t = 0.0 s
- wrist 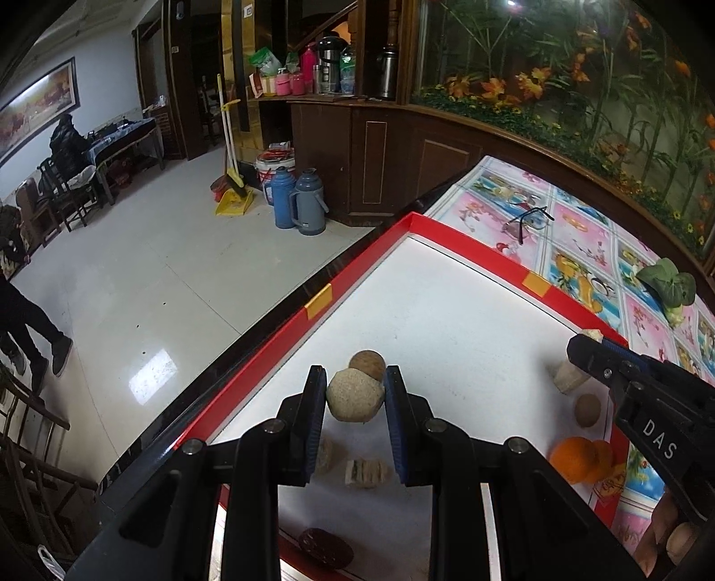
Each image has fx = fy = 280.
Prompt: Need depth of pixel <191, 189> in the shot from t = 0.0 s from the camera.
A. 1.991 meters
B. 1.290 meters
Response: A

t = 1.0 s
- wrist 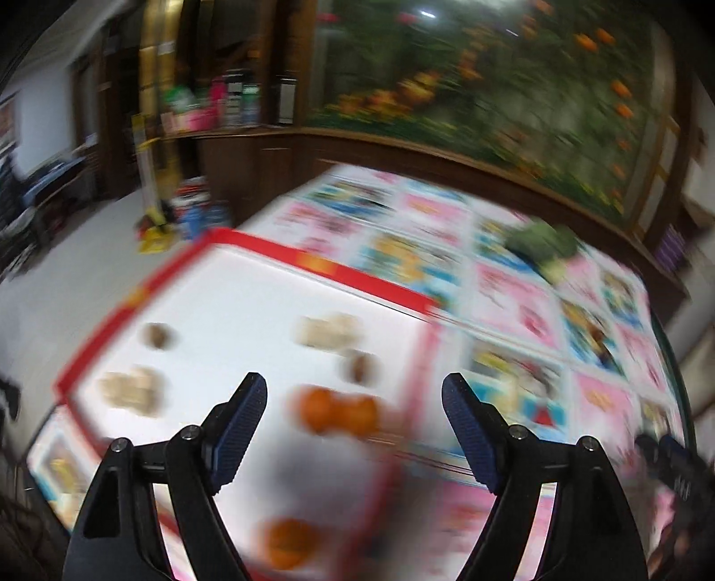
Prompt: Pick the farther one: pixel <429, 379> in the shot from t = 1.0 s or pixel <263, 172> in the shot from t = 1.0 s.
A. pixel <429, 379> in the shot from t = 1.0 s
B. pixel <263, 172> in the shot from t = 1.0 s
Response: B

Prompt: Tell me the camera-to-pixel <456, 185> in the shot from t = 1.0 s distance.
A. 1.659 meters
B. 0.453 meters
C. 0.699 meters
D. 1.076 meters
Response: D

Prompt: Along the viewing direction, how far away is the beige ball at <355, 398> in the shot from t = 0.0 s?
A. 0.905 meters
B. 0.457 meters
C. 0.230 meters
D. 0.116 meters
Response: D

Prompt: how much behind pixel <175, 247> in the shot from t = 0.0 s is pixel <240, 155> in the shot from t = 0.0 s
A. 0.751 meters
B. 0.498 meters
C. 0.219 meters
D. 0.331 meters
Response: D

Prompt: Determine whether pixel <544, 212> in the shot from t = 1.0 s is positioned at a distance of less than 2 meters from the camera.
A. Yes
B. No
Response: A

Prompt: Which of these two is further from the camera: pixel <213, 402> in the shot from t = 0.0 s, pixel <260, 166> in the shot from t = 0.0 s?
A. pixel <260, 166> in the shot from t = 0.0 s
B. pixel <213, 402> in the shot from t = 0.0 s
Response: A

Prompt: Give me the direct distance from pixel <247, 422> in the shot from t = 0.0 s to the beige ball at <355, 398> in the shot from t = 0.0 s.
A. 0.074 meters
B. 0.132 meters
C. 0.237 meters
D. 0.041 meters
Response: A

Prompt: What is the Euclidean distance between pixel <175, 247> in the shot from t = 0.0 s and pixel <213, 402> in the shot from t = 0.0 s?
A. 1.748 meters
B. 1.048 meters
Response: A

